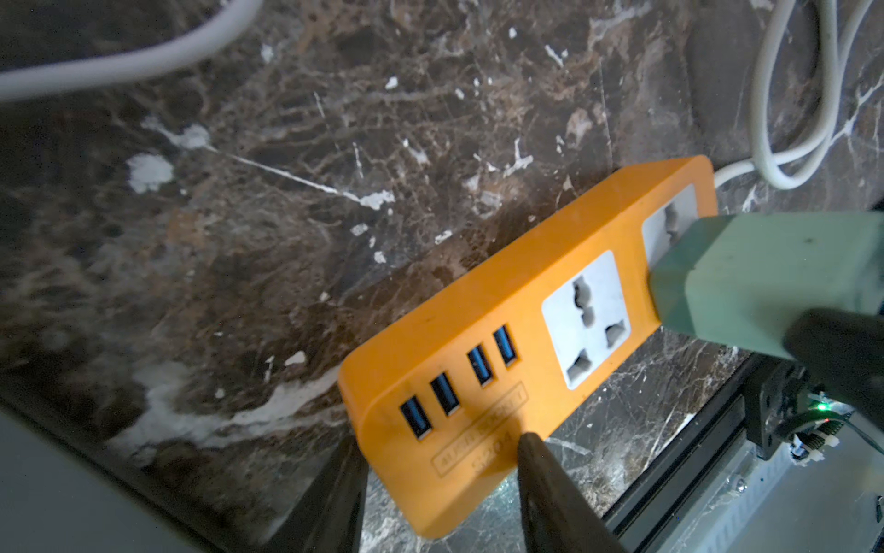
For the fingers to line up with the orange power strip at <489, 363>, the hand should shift 1.5 centimetres to the right.
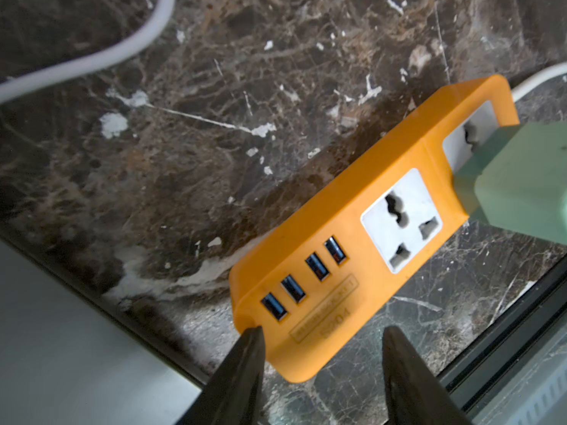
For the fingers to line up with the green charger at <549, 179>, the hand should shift 7.8 centimetres to the right.
